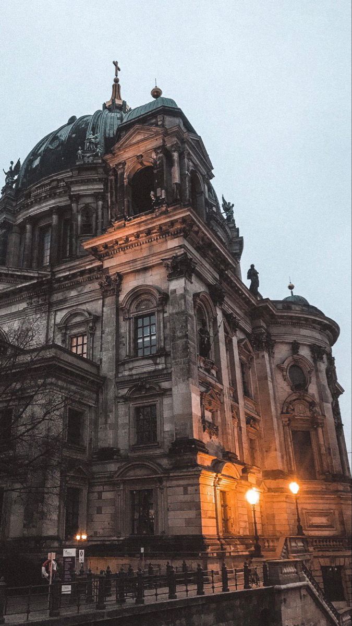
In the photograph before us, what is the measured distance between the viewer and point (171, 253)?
104ft

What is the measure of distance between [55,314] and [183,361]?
11.8 m

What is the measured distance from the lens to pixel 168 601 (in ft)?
53.9

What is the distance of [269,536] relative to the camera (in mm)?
36125

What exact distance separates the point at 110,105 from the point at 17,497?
1977 inches

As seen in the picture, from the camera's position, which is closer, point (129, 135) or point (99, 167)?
point (129, 135)

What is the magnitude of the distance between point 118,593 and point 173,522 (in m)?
10.3

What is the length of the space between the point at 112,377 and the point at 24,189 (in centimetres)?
3046

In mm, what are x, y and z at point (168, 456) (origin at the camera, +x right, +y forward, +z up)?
(-371, 27219, -7271)

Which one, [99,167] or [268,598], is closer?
[268,598]

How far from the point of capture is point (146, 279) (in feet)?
106

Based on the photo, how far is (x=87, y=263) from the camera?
3519cm

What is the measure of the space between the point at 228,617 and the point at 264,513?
748 inches

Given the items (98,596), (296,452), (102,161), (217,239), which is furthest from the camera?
(102,161)

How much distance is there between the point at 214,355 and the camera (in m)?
33.6

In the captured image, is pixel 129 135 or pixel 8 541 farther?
pixel 129 135

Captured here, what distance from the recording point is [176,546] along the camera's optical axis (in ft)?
82.6

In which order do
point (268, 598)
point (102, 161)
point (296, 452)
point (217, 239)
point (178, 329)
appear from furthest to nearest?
1. point (102, 161)
2. point (296, 452)
3. point (217, 239)
4. point (178, 329)
5. point (268, 598)

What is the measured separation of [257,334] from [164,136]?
17.1 metres

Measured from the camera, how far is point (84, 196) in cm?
4928

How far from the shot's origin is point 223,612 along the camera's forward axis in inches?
737

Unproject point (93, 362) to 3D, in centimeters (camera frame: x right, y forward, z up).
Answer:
(-486, 3162, -294)

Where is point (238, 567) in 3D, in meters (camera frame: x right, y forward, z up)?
(3.16, 27.31, -12.98)
